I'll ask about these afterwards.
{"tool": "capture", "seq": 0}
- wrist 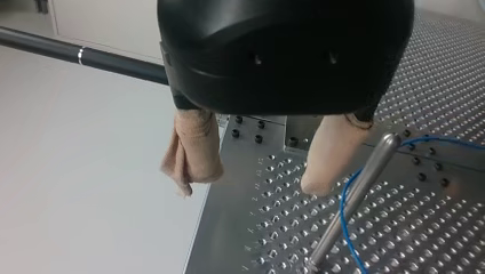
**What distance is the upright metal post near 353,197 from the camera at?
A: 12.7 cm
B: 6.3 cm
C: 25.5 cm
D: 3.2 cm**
C: 25.5 cm

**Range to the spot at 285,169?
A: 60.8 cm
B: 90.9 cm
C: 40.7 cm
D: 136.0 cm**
C: 40.7 cm

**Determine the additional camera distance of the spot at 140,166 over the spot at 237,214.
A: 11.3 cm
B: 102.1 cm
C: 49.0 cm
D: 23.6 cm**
B: 102.1 cm

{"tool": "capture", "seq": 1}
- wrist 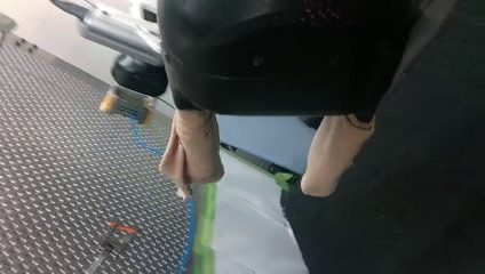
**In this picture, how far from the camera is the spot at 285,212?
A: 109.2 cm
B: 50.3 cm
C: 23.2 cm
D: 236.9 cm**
A: 109.2 cm

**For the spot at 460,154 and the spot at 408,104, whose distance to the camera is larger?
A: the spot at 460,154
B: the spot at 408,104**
B: the spot at 408,104

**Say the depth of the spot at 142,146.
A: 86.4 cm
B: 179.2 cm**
A: 86.4 cm

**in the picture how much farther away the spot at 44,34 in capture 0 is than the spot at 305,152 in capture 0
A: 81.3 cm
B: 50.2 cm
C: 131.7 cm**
C: 131.7 cm

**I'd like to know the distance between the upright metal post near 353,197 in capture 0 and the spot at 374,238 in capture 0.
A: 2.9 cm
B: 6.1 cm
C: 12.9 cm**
C: 12.9 cm

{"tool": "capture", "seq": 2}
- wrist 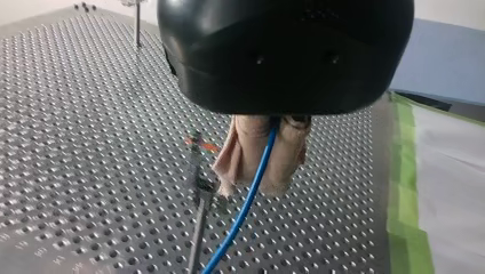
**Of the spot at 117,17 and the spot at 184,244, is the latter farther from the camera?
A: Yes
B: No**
B: No

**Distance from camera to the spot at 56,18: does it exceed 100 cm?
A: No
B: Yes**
A: No

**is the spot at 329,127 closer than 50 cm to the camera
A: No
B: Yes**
A: No

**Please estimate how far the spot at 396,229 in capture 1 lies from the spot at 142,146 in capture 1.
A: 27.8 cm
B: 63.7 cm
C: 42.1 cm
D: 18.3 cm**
B: 63.7 cm

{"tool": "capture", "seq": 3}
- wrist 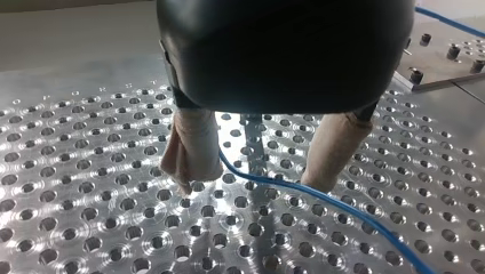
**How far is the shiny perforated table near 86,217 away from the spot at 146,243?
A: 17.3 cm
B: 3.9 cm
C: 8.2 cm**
B: 3.9 cm

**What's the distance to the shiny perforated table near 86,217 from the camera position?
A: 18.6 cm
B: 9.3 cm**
A: 18.6 cm

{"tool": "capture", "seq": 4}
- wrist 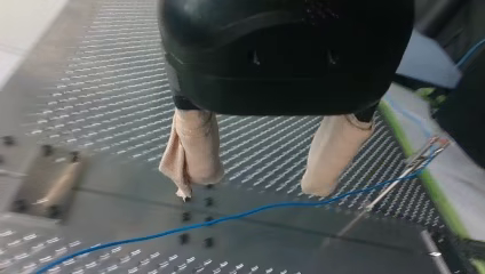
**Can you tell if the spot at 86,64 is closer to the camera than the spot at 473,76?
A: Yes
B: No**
A: Yes

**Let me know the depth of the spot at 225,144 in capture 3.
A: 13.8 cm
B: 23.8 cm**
B: 23.8 cm

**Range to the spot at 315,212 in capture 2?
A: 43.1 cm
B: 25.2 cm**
A: 43.1 cm

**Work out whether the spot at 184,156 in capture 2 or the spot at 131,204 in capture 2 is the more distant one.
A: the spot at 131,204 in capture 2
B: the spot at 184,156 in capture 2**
B: the spot at 184,156 in capture 2

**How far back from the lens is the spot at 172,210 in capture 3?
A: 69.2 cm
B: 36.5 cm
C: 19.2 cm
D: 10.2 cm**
C: 19.2 cm

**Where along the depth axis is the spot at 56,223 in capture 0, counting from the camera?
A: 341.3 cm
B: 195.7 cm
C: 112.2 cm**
C: 112.2 cm

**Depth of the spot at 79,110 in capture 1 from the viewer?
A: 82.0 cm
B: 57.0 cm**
A: 82.0 cm

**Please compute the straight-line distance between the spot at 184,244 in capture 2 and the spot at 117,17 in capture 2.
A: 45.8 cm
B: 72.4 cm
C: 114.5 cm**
B: 72.4 cm

